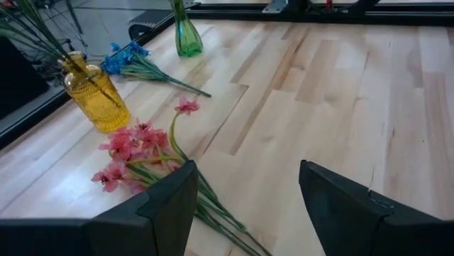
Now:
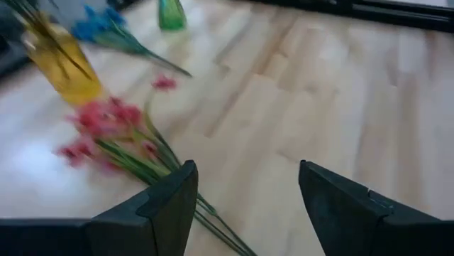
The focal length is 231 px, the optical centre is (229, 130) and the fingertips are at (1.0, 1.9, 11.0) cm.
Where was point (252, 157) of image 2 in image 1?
[276, 172]
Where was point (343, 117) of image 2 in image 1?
[368, 124]
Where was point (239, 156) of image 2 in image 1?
[264, 172]
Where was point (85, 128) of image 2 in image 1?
[117, 153]
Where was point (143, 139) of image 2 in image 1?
[170, 161]
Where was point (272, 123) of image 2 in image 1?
[294, 136]
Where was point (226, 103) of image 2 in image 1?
[247, 120]
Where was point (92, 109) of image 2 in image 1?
[123, 136]
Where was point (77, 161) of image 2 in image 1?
[111, 185]
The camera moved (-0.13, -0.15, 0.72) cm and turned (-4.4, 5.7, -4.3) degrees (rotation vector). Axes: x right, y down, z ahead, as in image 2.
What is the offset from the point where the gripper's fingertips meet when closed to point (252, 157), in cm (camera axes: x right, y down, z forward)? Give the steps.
In image 1: (276, 172)
Lens distortion: small
Corrected for the turn = (276, 172) rotated by (4.4, -5.7, 4.3) degrees = (250, 156)
Shift in x = 250 - 252 = -2 px, too small to triangulate
Estimated depth ≈ 28.9 cm
Right of the camera = (x - centre x) * depth / focal length = (252 - 229) * 28.9 / 231 = 2.9 cm
Down from the camera = (y - centre y) * depth / focal length = (157 - 130) * 28.9 / 231 = 3.4 cm
From the fingertips = (right, down, depth) - fingertips = (2.9, 3.4, 28.9) - (1.0, 1.9, 11.0) = (1.9, 1.5, 17.9) cm
Is that point where the fingertips would close? no
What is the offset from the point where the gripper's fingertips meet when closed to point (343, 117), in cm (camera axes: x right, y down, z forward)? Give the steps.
In image 1: (368, 124)
Lens distortion: small
Corrected for the turn = (368, 124) rotated by (4.4, -5.7, 4.3) degrees = (339, 116)
Shift in x = 339 - 343 = -4 px, too small to triangulate
Estimated depth ≈ 32.7 cm
Right of the camera ≈ 16.4 cm
Down from the camera ≈ -1.8 cm
From the fingertips = (right, down, depth) - fingertips = (16.4, -1.8, 32.7) - (1.0, 1.9, 11.0) = (15.4, -3.7, 21.7) cm
Is that point where the fingertips would close? no
